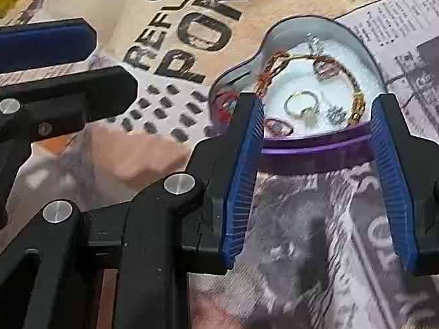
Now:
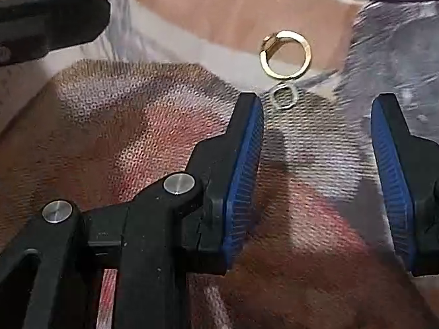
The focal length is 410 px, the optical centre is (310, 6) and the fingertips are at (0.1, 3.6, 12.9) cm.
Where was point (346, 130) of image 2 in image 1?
[246, 271]
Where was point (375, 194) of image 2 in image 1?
[265, 316]
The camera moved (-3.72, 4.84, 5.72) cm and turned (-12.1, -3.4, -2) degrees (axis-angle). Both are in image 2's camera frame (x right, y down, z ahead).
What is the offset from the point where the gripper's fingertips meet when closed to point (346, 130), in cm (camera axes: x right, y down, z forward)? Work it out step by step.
In image 1: (246, 271)
Lens distortion: too large to triangulate
Estimated depth ≈ 13.9 cm
Right of the camera ≈ 1.2 cm
Down from the camera ≈ 4.4 cm
Offset = (right, down, depth) − fingertips = (1.2, 4.4, 13.9) − (0.1, 3.6, 12.9) = (1.1, 0.8, 1.0) cm
Is that point where the fingertips would close? maybe
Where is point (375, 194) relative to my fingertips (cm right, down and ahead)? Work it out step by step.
In image 1: (265, 316)
Lens distortion: too large to triangulate
Estimated depth ≈ 12.4 cm
Right of the camera ≈ 2.1 cm
Down from the camera ≈ 6.2 cm
Offset = (right, down, depth) − fingertips = (2.1, 6.2, 12.4) − (0.1, 3.6, 12.9) = (2.0, 2.6, -0.5) cm
Is that point where the fingertips would close? no
